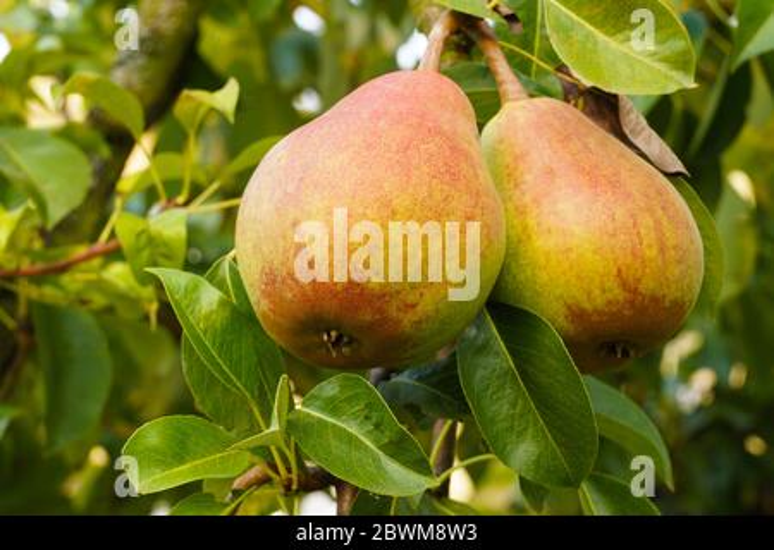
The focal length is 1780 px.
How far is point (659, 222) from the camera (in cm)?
49.2
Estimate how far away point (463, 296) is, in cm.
47.9
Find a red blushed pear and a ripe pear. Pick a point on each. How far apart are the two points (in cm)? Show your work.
Red blushed pear: pixel (589, 229), depth ≈ 48.5 cm
Ripe pear: pixel (374, 188), depth ≈ 46.4 cm
Gap across the image ≈ 5.9 cm
Depth gap = 48.5 − 46.4 = 2.1 cm
Straight-line distance = √(gap across the image² + depth gap²) = √(5.9² + 2.1²) = 6.3 cm
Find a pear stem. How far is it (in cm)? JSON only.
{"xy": [497, 62], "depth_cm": 54.7}
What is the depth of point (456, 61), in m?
0.581
